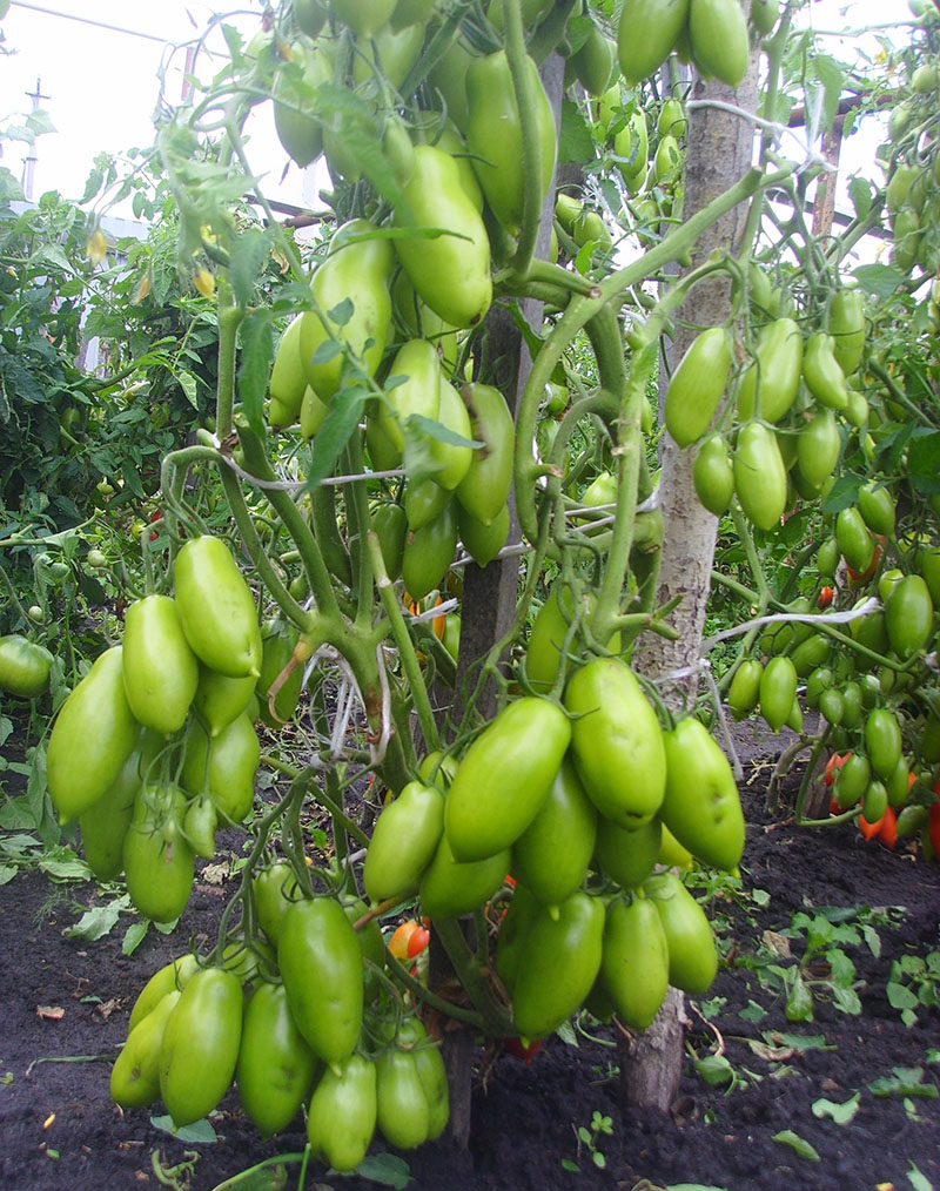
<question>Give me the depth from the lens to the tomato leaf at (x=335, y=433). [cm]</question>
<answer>69.0 cm.</answer>
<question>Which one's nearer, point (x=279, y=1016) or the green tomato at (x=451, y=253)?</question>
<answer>The green tomato at (x=451, y=253).</answer>
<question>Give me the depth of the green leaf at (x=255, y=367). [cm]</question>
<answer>71.4 cm.</answer>
